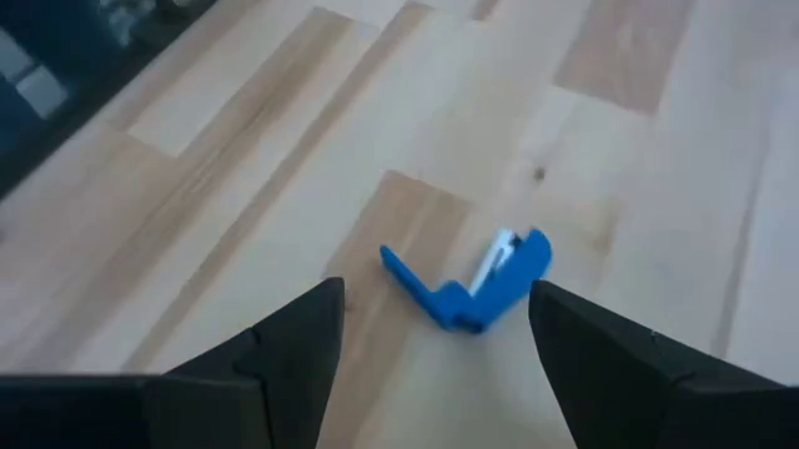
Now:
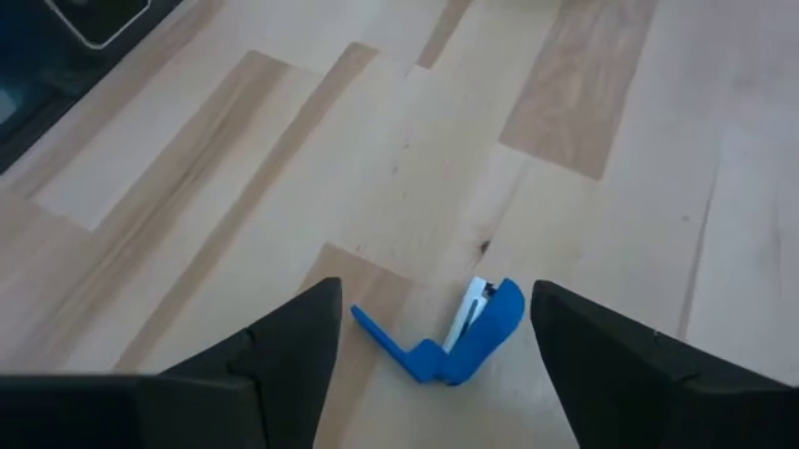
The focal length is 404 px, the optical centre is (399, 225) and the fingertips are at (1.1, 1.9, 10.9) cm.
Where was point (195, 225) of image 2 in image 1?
[264, 159]
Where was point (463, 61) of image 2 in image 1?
[515, 14]
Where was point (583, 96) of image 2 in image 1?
[636, 39]
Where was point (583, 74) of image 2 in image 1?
[635, 21]
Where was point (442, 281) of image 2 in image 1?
[497, 209]
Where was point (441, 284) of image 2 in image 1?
[492, 214]
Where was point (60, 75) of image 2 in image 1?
[148, 28]
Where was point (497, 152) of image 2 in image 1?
[551, 93]
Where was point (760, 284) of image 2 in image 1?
out of view
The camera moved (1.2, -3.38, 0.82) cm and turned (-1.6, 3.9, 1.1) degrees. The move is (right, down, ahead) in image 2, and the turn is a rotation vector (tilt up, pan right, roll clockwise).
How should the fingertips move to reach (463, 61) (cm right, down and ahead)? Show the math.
Match in image 1: (515, 14)
Lens distortion: small
With the camera's turn undone = (515, 14) rotated by (1.6, -3.9, -1.1) degrees = (483, 1)
Disparity in y = 1 - 61 = -60 px
Pixels from centre = 1 - 225 = -224 px
Depth = (focal length * move down - pixels from centre * move ahead) / disparity = (404 * (-3.38) - (-224) * 0.82) / (-60) = (-1365.52 - (-183.68)) / (-60) = -1181.84 / (-60) = 19.7 cm
Right of the camera = (x - centre x) * depth / focal length = (463 - 399) * 19.7 / 404 = 3.1 cm
Down from the camera = (y - centre y) * depth / focal length = (61 - 225) * 19.7 / 404 = -8.0 cm
From the fingertips = (right, down, depth) - fingertips = (3.1, -8.0, 19.7) - (1.1, 1.9, 10.9) = (2.0, -9.9, 8.8) cm
Between the fingers? no
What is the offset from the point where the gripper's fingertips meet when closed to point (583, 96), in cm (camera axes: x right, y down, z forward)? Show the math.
Match in image 1: (636, 39)
Lens distortion: small
With the camera's turn undone = (636, 39) rotated by (1.6, -3.9, -1.1) degrees = (600, 28)
Disparity in y = 28 - 96 = -68 px
Pixels from centre = 28 - 225 = -197 px
Depth = (focal length * move down - pixels from centre * move ahead) / disparity = (404 * (-3.38) - (-197) * 0.82) / (-68) = (-1365.52 - (-161.54)) / (-68) = -1203.98 / (-68) = 17.7 cm
Right of the camera = (x - centre x) * depth / focal length = (583 - 399) * 17.7 / 404 = 8.1 cm
Down from the camera = (y - centre y) * depth / focal length = (96 - 225) * 17.7 / 404 = -5.7 cm
From the fingertips = (right, down, depth) - fingertips = (8.1, -5.7, 17.7) - (1.1, 1.9, 10.9) = (7.0, -7.6, 6.8) cm
Between the fingers? no
